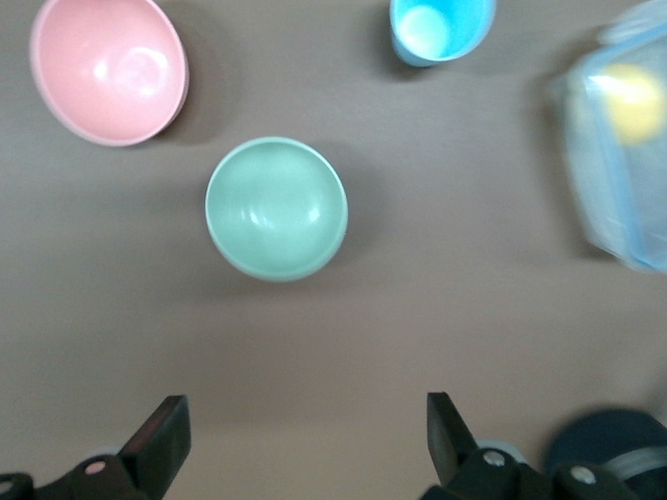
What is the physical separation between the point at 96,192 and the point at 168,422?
1.258 ft

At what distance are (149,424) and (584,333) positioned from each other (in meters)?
0.476

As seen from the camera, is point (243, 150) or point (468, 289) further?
point (468, 289)

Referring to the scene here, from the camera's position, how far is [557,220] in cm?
42.4

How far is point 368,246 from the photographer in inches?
17.27

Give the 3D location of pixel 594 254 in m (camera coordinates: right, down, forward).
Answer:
(0.279, 0.003, 0.432)

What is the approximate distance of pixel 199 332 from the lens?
0.470 meters

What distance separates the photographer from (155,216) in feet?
1.436

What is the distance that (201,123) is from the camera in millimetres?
412

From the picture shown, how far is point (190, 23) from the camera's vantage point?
0.389 m

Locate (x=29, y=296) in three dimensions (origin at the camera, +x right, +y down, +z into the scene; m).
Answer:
(-0.357, 0.052, 0.465)

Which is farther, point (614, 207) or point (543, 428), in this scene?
point (543, 428)

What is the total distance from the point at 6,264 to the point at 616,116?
648mm

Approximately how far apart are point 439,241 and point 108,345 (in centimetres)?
40.4

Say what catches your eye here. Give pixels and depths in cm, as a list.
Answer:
- round sage-green bowl (276, 208): 42.1 cm

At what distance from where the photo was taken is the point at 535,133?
40.3cm

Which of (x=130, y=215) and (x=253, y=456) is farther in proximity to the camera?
(x=253, y=456)

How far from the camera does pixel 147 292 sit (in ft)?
1.508
